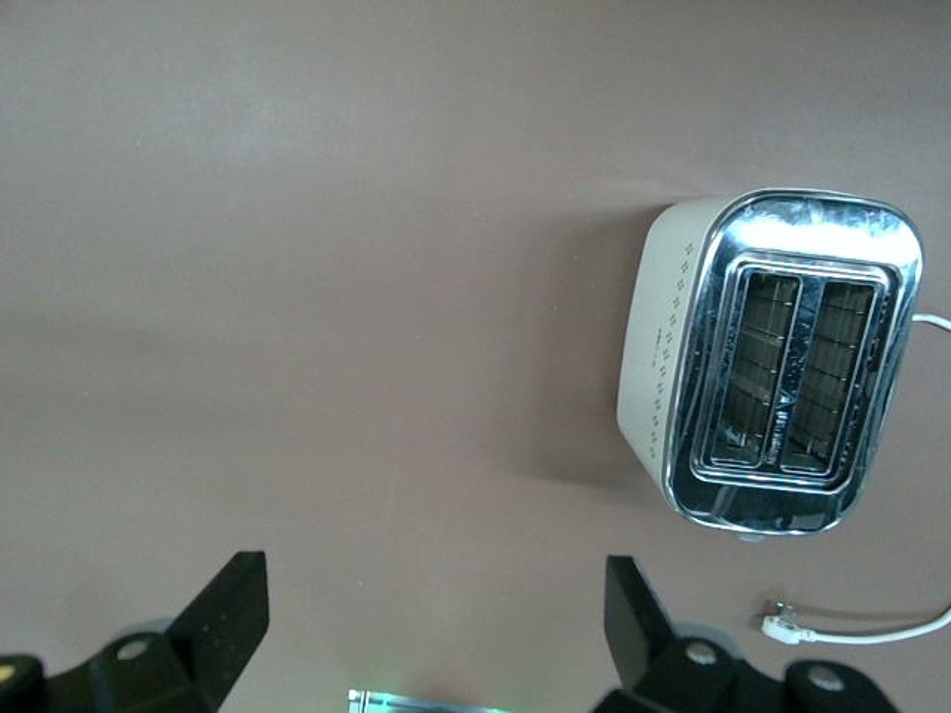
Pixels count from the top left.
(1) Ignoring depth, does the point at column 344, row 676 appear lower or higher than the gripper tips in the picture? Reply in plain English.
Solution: In the picture, the point at column 344, row 676 appears lower than the gripper tips.
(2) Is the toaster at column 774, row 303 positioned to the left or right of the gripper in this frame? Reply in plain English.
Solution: That's right.
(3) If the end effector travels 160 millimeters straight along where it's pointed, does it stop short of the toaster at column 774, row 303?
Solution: yep
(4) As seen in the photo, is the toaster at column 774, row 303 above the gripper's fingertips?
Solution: Yep.
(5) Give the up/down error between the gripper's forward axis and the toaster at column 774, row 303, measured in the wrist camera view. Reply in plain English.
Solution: Move 70 millimeters up.
